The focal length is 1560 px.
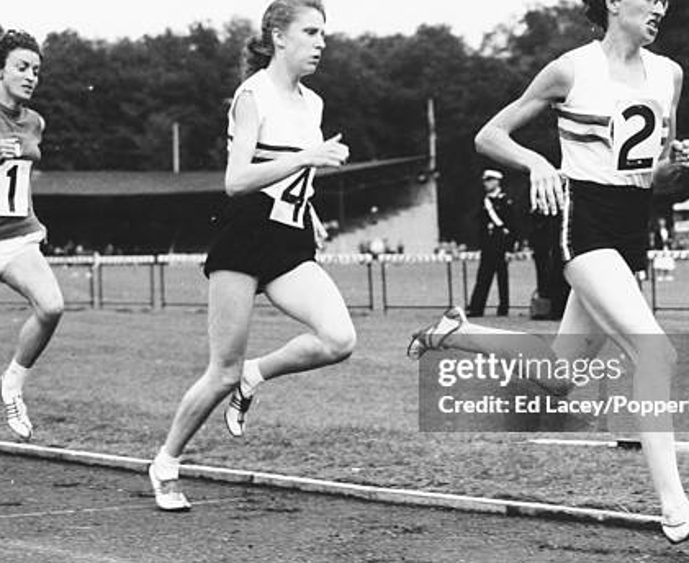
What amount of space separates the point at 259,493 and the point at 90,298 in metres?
22.8

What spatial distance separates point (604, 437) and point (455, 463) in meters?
1.30

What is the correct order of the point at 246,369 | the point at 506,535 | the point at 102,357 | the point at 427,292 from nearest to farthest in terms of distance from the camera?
the point at 506,535 < the point at 246,369 < the point at 102,357 < the point at 427,292

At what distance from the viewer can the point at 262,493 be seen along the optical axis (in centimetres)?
715

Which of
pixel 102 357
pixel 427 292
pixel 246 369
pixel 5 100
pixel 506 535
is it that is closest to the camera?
pixel 506 535

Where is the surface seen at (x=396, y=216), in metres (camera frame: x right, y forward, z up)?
(2.51, 74.92, 3.10)

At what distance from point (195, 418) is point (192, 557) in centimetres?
121

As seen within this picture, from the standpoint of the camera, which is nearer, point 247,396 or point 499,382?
point 247,396

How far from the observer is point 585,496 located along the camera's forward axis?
264 inches

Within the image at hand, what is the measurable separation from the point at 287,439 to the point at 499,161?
3049 millimetres

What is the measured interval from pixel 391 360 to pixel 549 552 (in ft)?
30.5

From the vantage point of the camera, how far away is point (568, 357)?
6.68 m

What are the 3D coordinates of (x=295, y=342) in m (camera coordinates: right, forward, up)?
(-0.22, 6.88, -0.27)

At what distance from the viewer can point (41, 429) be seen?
373 inches

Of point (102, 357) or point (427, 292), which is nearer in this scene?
point (102, 357)

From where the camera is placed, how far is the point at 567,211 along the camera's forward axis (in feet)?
20.3

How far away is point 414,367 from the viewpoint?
1418 centimetres

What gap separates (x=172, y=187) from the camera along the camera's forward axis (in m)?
77.0

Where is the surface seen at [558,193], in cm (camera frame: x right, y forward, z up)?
(83, 608, 34)

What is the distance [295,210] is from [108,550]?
172 centimetres

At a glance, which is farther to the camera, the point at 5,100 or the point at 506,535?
the point at 5,100

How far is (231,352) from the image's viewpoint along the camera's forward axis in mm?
6648

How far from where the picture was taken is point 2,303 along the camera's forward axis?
2863 cm
